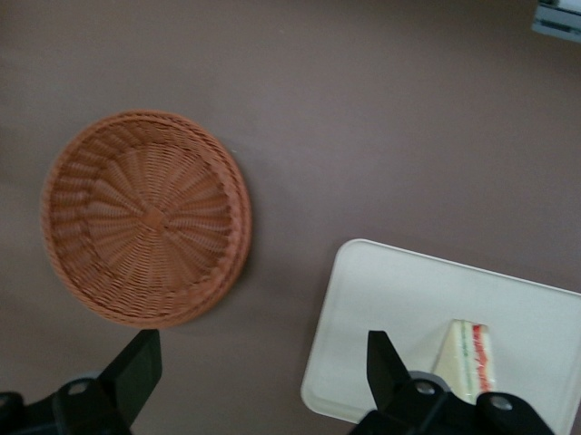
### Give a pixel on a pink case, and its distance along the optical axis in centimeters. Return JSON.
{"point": null, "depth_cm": null}

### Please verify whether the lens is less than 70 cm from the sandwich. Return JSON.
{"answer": true}

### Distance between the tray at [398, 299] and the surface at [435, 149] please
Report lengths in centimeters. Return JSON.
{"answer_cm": 21.7}

